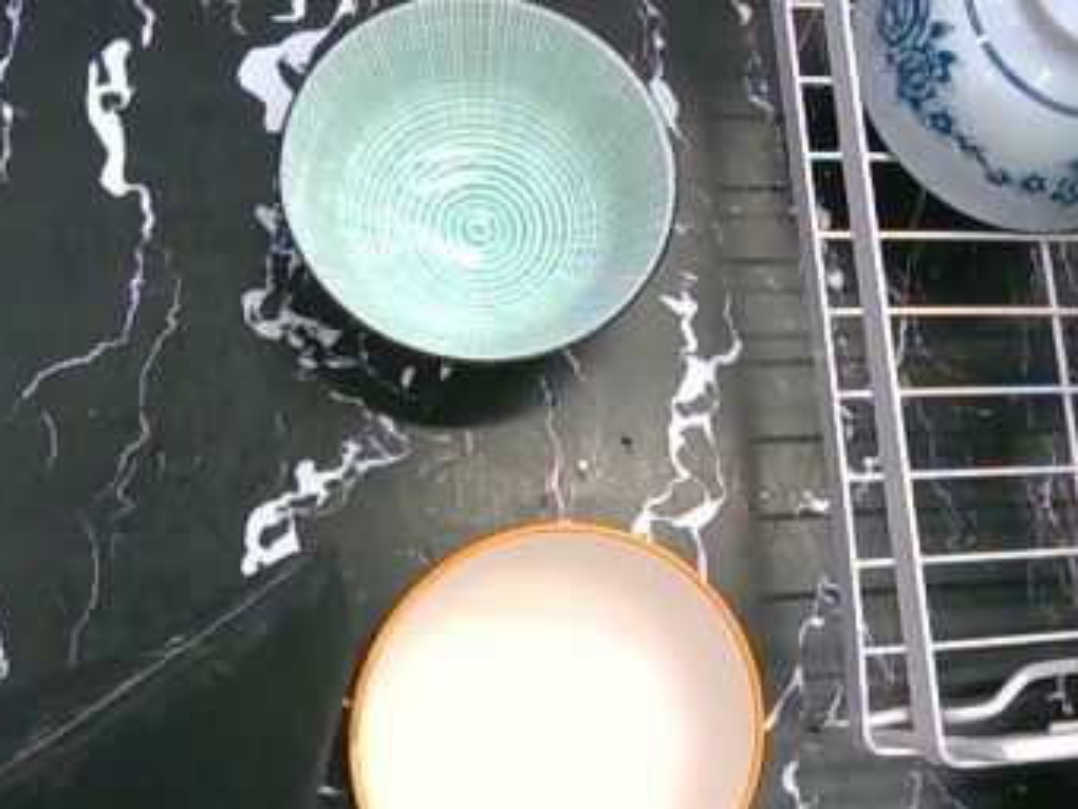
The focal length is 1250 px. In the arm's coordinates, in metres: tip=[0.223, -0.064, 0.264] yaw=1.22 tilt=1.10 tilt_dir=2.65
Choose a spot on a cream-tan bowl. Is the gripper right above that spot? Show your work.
Cream-tan bowl: pixel (553, 740)
Where the gripper would land: (517, 636)
Gap right in the image ≈ 0.012 m
Gap up in the image ≈ -0.030 m
Image right, in the arm's axes = (cos(yaw), sin(yaw)) = (cos(1.22), sin(1.22)) = (0.344, 0.939)
Image up, in the arm's axes = (-sin(yaw), cos(yaw)) = (-0.939, 0.344)
Move = gap right × image right + gap up × image up = 0.012 × (0.344, 0.939) + (-0.030) × (-0.939, 0.344) = (0.032, 0.001) m
New position = tip + move = (0.223, -0.064) + (0.032, 0.001) = (0.255, -0.063) m
Distance to move = √(0.032² + 0.001²) = 0.032 m
Lined up (within 0.02 m)? 0.032 ≥ 0.02, so no
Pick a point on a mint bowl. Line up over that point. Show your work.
Mint bowl: pixel (477, 176)
Where the gripper would land: (517, 636)
Gap right in the image ≈ -0.017 m
Gap up in the image ≈ 0.144 m
Image right, in the arm's axes = (cos(yaw), sin(yaw)) = (cos(1.22), sin(1.22)) = (0.344, 0.939)
Image up, in the arm's axes = (-sin(yaw), cos(yaw)) = (-0.939, 0.344)
Move = gap right × image right + gap up × image up = -0.017 × (0.344, 0.939) + 0.144 × (-0.939, 0.344) = (-0.141, 0.034) m
New position = tip + move = (0.223, -0.064) + (-0.141, 0.034) = (0.082, -0.030) m
Distance to move = √((-0.141)² + 0.034²) = 0.145 m
Lined up already (within 0.02 m)? 0.145 ≥ 0.02, so no
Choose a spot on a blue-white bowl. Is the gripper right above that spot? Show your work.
Blue-white bowl: pixel (1019, 26)
Where the gripper would land: (517, 636)
Gap right in the image ≈ 0.131 m
Gap up in the image ≈ 0.175 m
Image right, in the arm's axes = (cos(yaw), sin(yaw)) = (cos(1.22), sin(1.22)) = (0.344, 0.939)
Image up, in the arm's axes = (-sin(yaw), cos(yaw)) = (-0.939, 0.344)
Move = gap right × image right + gap up × image up = 0.131 × (0.344, 0.939) + 0.175 × (-0.939, 0.344) = (-0.119, 0.183) m
New position = tip + move = (0.223, -0.064) + (-0.119, 0.183) = (0.104, 0.119) m
Distance to move = √((-0.119)² + 0.183²) = 0.218 m
Lined up (within 0.02 m)? 0.218 ≥ 0.02, so no
